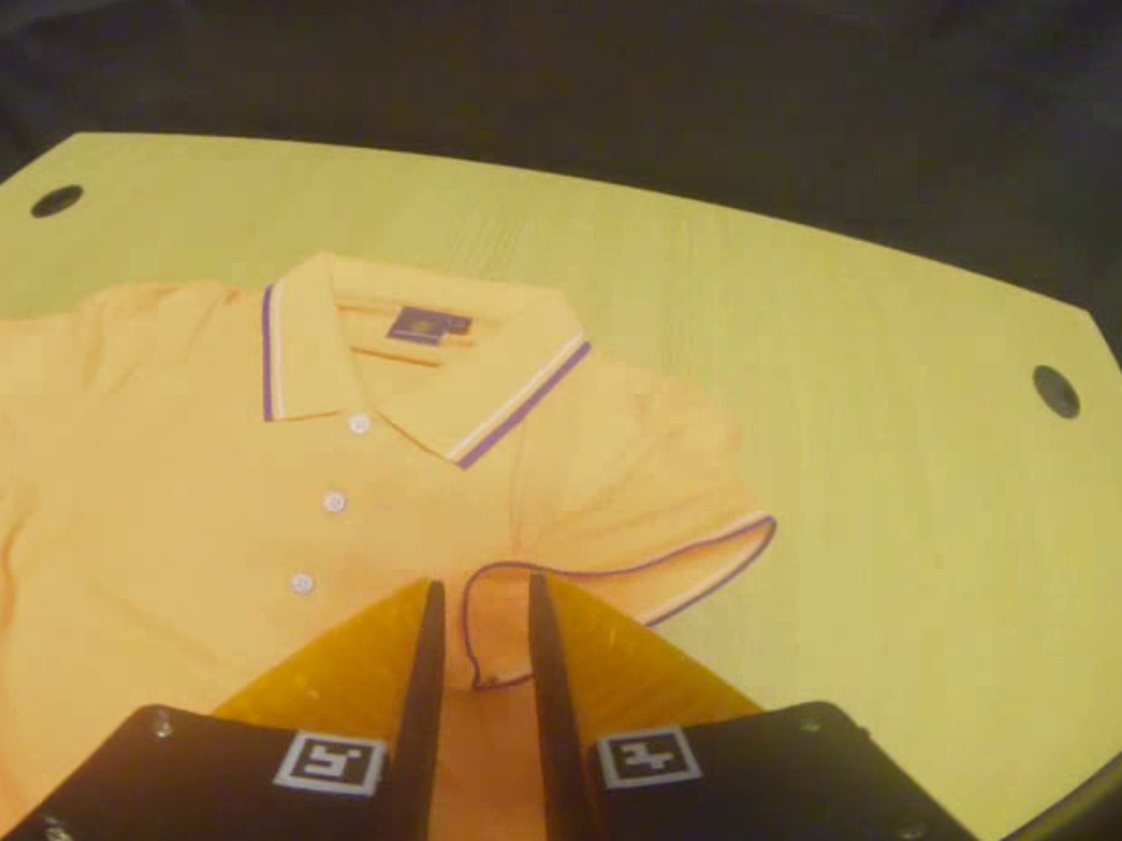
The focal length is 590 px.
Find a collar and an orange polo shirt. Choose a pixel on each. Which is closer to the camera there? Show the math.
Collar: pixel (467, 405), depth ≈ 27.4 cm
Orange polo shirt: pixel (232, 455), depth ≈ 24.4 cm
Comparison: 24.4 < 27.4
Answer: orange polo shirt
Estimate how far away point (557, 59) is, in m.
0.405
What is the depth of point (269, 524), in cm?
22.2
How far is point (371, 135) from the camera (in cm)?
50.9
